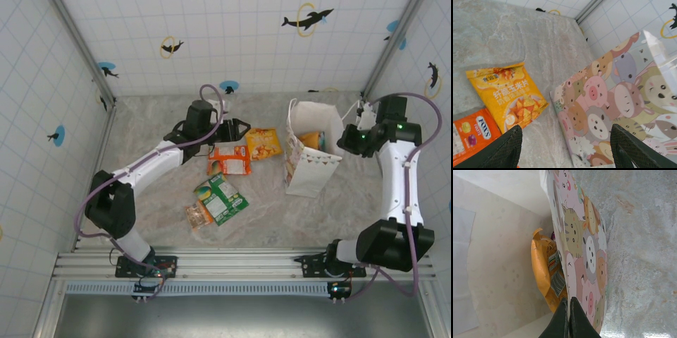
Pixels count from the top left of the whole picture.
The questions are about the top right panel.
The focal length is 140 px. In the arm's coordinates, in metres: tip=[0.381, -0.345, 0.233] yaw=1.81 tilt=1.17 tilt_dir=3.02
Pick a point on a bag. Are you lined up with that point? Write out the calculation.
Bag: at (617, 101)
Spot straight below the gripper: (486, 154)
Error right in the picture ≈ 0.125 m
Error up in the picture ≈ 0.068 m
Picture right, in the arm's axes = (cos(yaw), sin(yaw)) = (cos(1.81), sin(1.81)) = (-0.237, 0.972)
Picture up, in the arm's axes = (-sin(yaw), cos(yaw)) = (-0.972, -0.237)
Move = error right * picture right + error up * picture up = 0.125 * (-0.237, 0.972) + 0.068 * (-0.972, -0.237) = (-0.096, 0.105) m
Goal = tip + move = (0.381, -0.345) + (-0.096, 0.105) = (0.285, -0.240) m
Distance to move = sqrt((-0.096)^2 + 0.105^2) = 0.142 m
Lined up (within 0.02 m)? 0.142 >= 0.02, so no
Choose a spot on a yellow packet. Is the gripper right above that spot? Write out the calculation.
Yellow packet: at (510, 96)
Spot straight below the gripper: (486, 154)
Error right in the picture ≈ 0.012 m
Error up in the picture ≈ 0.111 m
Picture right, in the arm's axes = (cos(yaw), sin(yaw)) = (cos(1.81), sin(1.81)) = (-0.237, 0.972)
Picture up, in the arm's axes = (-sin(yaw), cos(yaw)) = (-0.972, -0.237)
Move = error right * picture right + error up * picture up = 0.012 * (-0.237, 0.972) + 0.111 * (-0.972, -0.237) = (-0.111, -0.015) m
Goal = tip + move = (0.381, -0.345) + (-0.111, -0.015) = (0.270, -0.360) m
Distance to move = sqrt((-0.111)^2 + (-0.015)^2) = 0.112 m
Lined up (within 0.02 m)? 0.112 >= 0.02, so no
